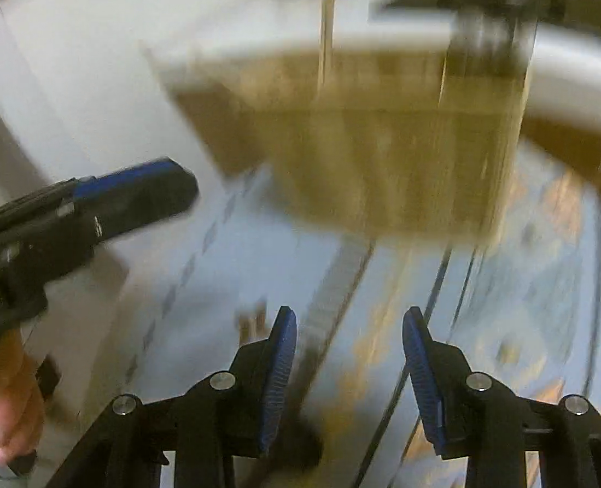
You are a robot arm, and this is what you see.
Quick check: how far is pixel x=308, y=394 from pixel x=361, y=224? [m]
0.141 meters
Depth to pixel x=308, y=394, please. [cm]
22.7 centimeters
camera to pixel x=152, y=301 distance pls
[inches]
13.0 inches
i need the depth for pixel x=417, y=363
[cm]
9.2 centimeters
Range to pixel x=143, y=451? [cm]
5.9 centimeters
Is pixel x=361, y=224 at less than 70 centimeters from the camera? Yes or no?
Yes
